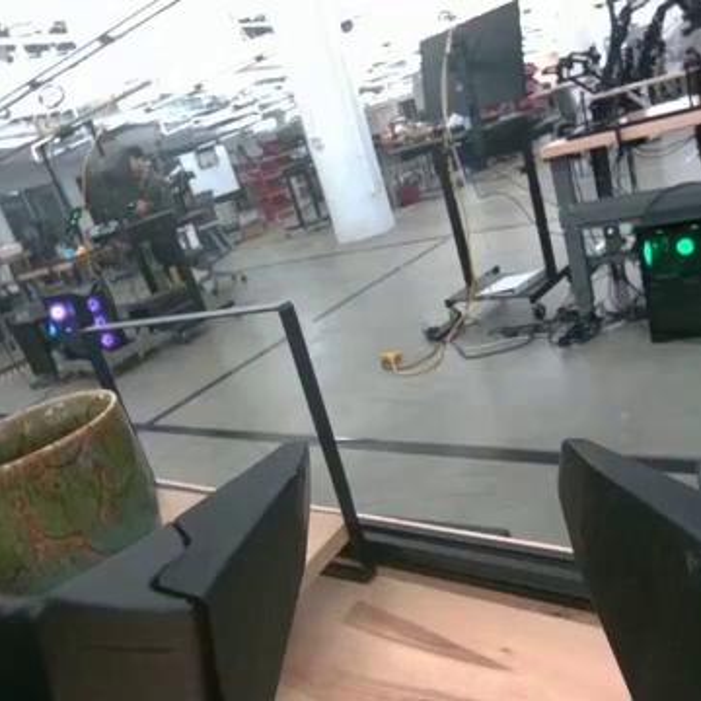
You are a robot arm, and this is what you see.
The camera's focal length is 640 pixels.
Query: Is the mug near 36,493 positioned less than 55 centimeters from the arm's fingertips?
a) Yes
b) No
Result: a
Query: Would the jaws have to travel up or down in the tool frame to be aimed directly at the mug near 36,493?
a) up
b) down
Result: b
